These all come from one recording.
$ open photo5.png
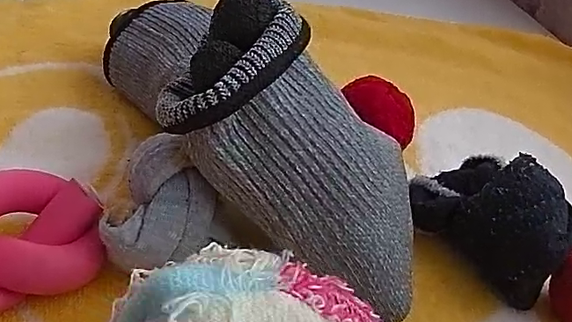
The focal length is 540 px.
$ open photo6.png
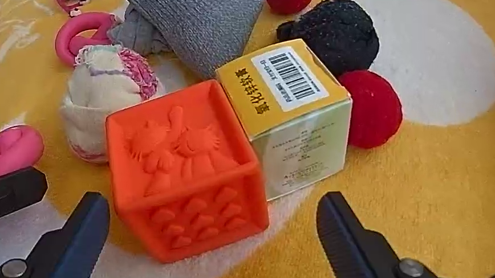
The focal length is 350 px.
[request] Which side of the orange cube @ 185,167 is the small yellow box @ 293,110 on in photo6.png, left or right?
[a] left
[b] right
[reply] [b] right
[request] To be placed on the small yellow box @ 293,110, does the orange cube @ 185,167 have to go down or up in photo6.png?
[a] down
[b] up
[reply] [b] up
